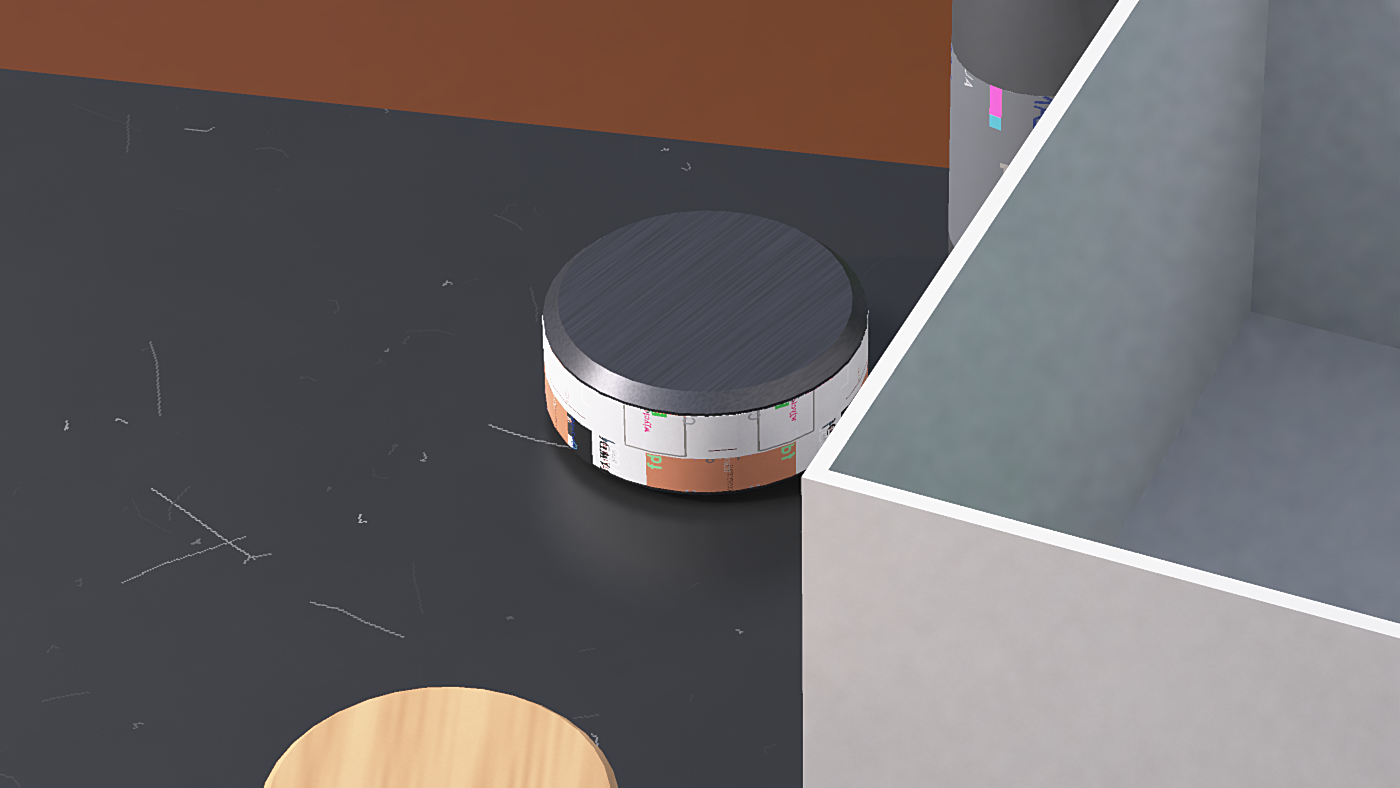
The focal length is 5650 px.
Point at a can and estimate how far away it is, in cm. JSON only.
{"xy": [703, 352], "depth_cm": 145.6}
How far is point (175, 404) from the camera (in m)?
1.499
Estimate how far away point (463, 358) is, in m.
1.512
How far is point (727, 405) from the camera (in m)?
1.443
